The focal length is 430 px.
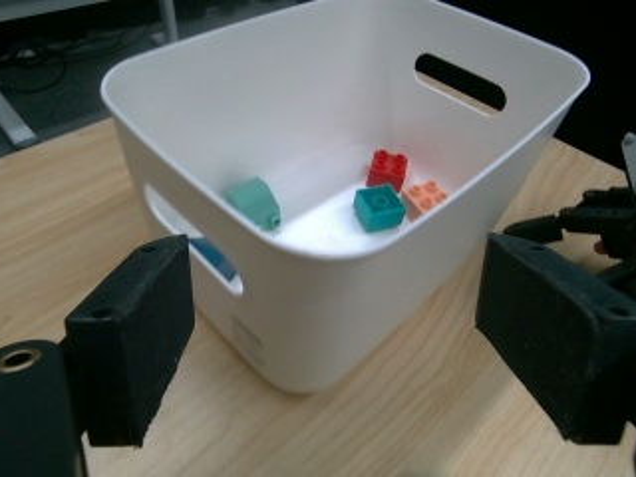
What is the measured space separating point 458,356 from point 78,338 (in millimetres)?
276

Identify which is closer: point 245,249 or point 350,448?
point 245,249

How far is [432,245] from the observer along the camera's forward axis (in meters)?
0.212

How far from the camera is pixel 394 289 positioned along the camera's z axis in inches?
8.46

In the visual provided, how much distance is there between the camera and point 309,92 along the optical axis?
1.163 feet

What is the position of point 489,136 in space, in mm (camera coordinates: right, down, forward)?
(136, -81, 349)

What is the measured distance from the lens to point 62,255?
1.038 feet

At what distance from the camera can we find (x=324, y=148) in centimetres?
40.9

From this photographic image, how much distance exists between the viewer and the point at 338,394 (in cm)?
27.1

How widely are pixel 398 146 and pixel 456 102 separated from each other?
0.075 meters

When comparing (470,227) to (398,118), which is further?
(398,118)

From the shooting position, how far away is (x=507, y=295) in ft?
0.306

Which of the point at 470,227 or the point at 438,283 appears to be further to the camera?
the point at 438,283

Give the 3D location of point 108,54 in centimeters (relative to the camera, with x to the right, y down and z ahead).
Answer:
(-91.3, -80.0, 182.2)

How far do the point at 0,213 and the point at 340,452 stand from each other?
0.321m

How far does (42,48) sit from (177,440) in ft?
6.851

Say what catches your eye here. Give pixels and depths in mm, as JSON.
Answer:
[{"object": "orange brick", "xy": [424, 197], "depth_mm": 365}, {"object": "bin", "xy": [311, 299], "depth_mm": 174}, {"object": "teal brick", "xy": [378, 207], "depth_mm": 352}, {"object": "red brick", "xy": [386, 169], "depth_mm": 386}]

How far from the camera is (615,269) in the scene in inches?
11.14
